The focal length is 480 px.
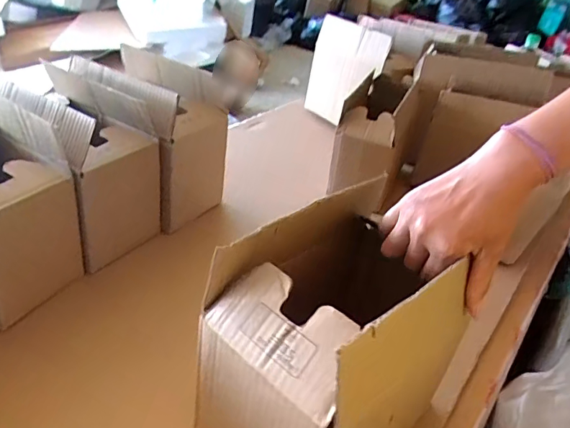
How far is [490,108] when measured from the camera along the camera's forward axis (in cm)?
84.5

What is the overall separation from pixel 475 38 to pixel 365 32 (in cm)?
22.8

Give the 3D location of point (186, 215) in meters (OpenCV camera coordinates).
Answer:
(-0.159, 0.002, 0.759)

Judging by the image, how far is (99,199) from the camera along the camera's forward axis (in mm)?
610

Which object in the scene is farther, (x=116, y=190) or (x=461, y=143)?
(x=461, y=143)

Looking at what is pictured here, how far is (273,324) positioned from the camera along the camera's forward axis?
34.0 centimetres

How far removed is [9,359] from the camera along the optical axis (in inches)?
20.96

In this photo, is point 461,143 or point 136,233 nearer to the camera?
point 136,233

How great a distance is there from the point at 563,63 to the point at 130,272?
1.065 metres

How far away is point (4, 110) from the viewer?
0.562 meters

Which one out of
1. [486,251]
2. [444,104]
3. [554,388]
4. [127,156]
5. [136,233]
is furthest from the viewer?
[554,388]

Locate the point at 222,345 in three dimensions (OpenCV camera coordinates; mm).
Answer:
(-47, 98, 355)

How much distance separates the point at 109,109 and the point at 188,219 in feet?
0.686

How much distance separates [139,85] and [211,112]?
126 millimetres

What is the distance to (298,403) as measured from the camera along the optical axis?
313 millimetres

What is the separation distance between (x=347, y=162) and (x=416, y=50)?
1.334 ft

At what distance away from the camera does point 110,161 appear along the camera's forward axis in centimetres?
60.1

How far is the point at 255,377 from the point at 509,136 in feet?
0.866

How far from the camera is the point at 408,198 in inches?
15.91

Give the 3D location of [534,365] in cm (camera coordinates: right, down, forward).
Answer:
(49.3, 30.1, 99.2)

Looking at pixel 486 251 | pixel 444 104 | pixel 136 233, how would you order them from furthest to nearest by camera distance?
pixel 444 104
pixel 136 233
pixel 486 251

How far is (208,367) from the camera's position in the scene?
384mm

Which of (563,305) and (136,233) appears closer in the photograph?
(136,233)
